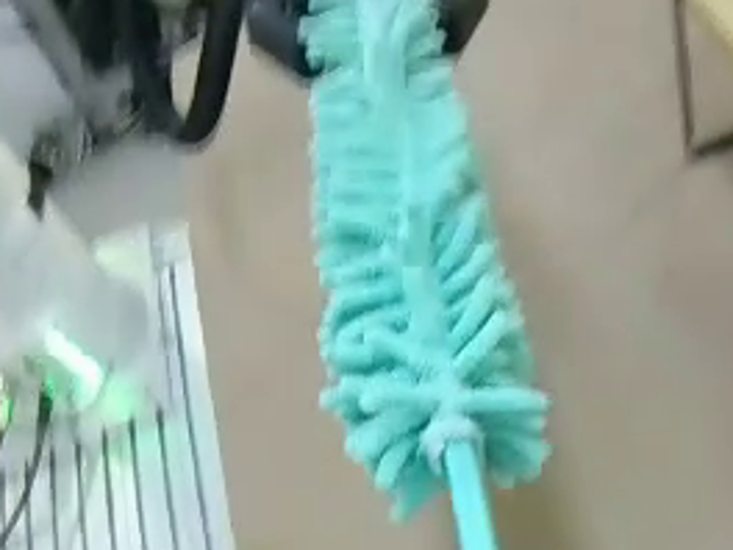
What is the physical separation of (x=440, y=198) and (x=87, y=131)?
237.0 centimetres

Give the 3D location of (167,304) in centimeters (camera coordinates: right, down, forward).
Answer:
(-20.2, 2.8, 100.2)

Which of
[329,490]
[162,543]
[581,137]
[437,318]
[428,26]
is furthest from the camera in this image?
[162,543]

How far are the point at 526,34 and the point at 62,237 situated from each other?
17.94 inches

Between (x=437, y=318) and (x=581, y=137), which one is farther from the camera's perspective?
(x=581, y=137)

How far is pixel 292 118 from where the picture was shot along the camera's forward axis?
89.0cm

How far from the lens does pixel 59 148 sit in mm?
2541

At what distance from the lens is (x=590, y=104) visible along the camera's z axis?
78.3 centimetres

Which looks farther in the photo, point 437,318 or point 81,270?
point 81,270

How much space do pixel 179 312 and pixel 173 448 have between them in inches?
6.19

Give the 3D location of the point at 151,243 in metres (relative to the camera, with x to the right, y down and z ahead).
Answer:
(-0.234, -0.036, 1.072)

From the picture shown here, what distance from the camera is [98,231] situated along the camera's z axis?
2.31 metres

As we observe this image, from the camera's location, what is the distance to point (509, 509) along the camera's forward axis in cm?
59.0

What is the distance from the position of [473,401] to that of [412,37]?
0.638 ft

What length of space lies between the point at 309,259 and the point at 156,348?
261mm

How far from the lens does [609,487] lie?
1.895 feet

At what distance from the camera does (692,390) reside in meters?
0.60

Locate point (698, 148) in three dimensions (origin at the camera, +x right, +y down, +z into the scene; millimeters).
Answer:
(247, -97, 718)

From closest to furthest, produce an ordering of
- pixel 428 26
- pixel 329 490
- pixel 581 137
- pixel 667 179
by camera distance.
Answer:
pixel 428 26 → pixel 329 490 → pixel 667 179 → pixel 581 137

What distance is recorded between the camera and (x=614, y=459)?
0.59m

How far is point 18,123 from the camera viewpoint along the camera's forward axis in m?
2.45

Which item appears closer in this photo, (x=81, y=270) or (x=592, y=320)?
(x=592, y=320)

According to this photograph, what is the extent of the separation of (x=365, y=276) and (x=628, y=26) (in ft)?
1.84
